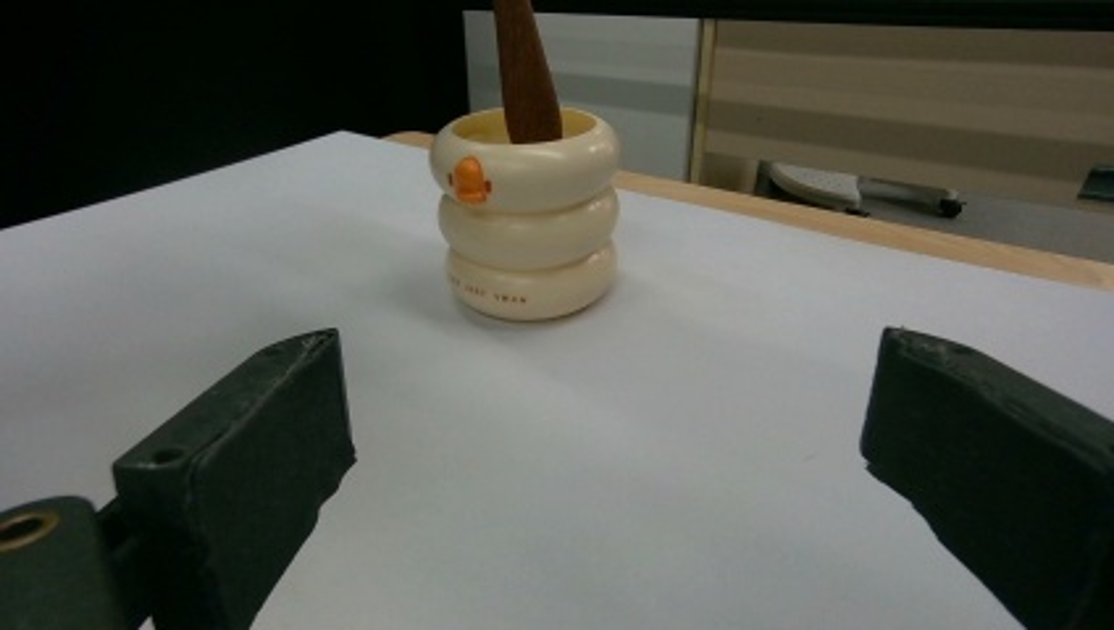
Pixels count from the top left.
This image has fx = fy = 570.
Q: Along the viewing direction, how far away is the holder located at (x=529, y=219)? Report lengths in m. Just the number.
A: 0.288
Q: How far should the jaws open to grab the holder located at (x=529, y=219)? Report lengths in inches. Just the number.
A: 3.7
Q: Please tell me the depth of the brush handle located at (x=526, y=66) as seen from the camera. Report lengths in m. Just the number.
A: 0.291
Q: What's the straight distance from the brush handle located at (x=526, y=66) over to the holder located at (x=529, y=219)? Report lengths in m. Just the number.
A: 0.079
